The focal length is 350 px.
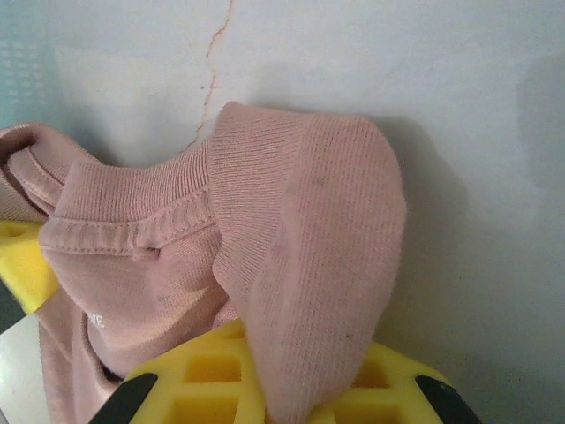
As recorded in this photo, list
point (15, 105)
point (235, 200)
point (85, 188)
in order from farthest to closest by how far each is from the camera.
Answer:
point (15, 105), point (85, 188), point (235, 200)

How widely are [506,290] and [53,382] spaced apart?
20.5cm

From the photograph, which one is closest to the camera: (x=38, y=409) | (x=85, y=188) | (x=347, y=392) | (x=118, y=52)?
(x=347, y=392)

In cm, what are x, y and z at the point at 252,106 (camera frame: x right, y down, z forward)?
(-0.7, -2.5, 8.3)

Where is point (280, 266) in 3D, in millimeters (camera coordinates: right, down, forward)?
(0, 9, 61)

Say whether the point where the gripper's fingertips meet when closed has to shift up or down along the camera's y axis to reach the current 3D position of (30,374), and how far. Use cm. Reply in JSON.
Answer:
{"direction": "down", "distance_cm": 12.9}

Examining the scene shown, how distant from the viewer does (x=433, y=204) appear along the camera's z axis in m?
0.068

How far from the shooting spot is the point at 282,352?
5.5 centimetres

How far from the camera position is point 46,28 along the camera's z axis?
0.541 feet

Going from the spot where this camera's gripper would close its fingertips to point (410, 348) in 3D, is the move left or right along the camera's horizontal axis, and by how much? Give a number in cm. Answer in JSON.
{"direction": "right", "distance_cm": 2.8}

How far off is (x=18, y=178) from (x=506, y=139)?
171 millimetres

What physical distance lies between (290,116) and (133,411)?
0.196 ft

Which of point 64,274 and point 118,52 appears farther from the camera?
point 118,52

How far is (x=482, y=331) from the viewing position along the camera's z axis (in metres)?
0.066

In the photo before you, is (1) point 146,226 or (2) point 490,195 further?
(1) point 146,226

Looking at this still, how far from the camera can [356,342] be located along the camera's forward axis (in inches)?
2.13

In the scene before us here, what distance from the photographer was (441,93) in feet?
0.206

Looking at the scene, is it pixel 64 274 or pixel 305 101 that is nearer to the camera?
pixel 305 101

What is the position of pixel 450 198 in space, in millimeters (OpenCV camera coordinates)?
(32, -3, 65)

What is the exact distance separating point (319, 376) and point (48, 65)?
19.7 centimetres

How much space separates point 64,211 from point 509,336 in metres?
0.119

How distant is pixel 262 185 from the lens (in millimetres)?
74

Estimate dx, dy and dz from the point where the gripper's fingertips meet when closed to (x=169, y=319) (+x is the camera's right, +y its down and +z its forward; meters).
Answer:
(-0.034, -0.002, 0.009)

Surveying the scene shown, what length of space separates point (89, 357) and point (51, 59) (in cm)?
14.1

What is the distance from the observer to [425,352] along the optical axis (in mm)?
75

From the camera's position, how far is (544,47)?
0.053 m

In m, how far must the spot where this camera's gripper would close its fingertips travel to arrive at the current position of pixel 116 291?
0.053
